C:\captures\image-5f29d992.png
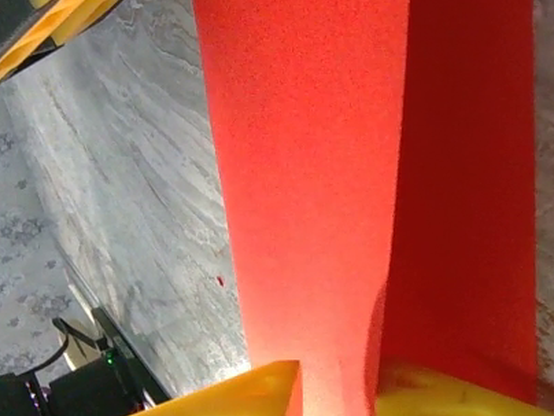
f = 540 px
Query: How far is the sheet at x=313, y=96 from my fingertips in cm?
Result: ~5.6 centimetres
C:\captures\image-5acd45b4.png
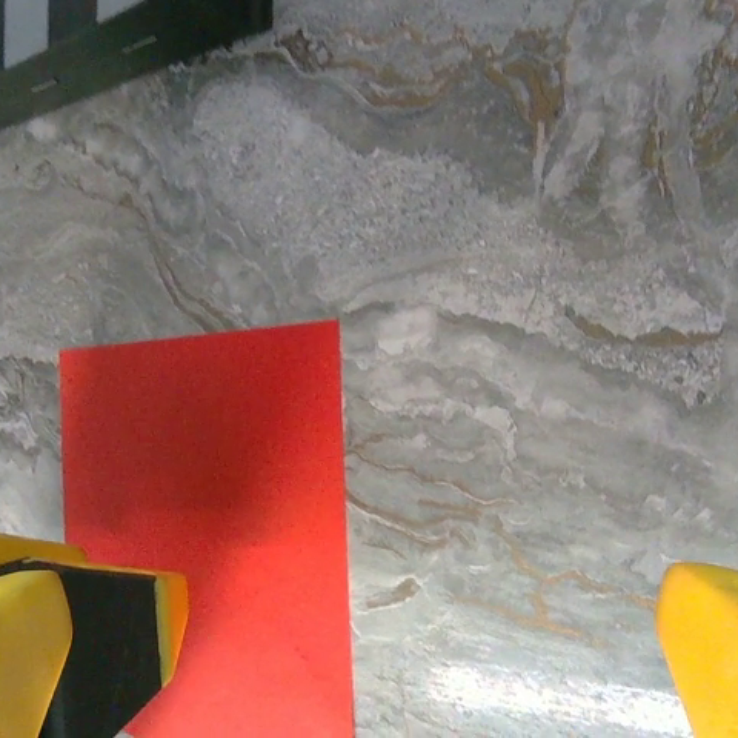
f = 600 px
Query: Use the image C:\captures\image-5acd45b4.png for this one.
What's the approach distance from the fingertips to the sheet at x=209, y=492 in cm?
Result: ~14.7 centimetres
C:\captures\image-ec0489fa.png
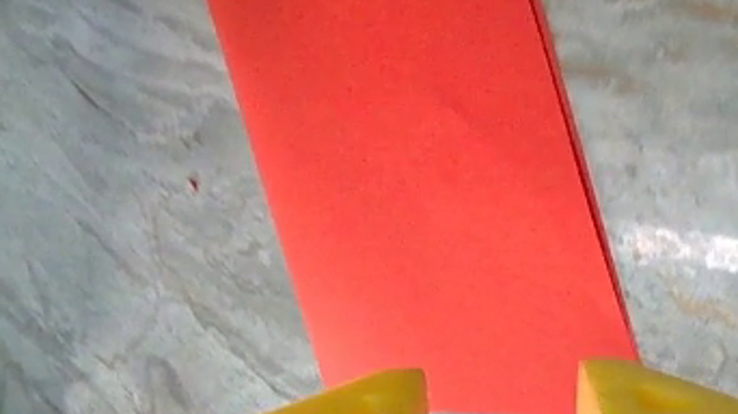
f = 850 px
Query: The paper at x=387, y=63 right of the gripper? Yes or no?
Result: no
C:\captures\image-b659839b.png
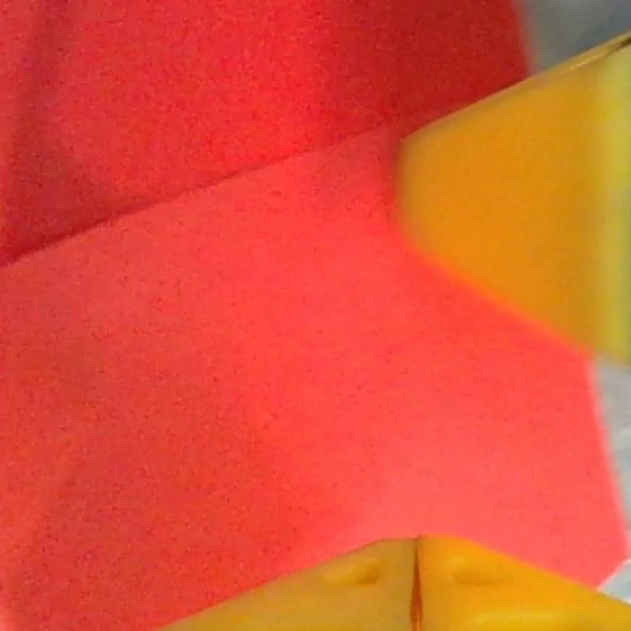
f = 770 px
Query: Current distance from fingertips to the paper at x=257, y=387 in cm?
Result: ~3.1 centimetres
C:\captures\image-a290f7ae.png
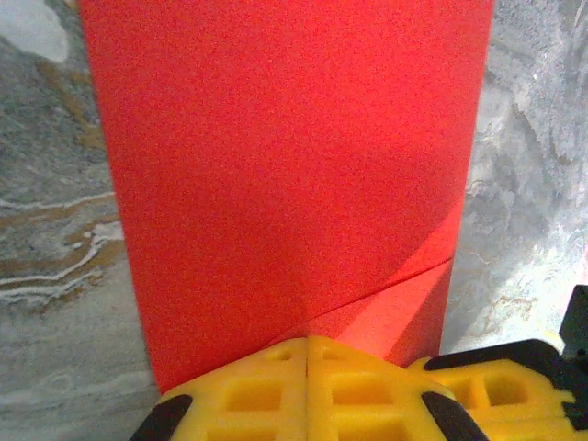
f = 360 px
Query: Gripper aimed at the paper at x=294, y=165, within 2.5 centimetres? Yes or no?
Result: no
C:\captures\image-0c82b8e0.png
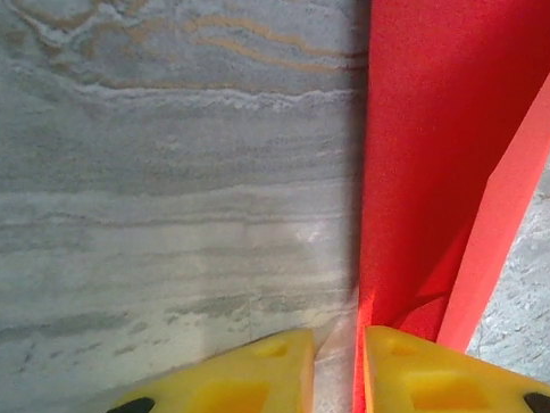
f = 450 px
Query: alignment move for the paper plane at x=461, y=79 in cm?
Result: right: 2.8 centimetres / up: 5.0 centimetres
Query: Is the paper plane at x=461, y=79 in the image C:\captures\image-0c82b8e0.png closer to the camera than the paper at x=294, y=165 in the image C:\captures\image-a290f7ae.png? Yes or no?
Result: no
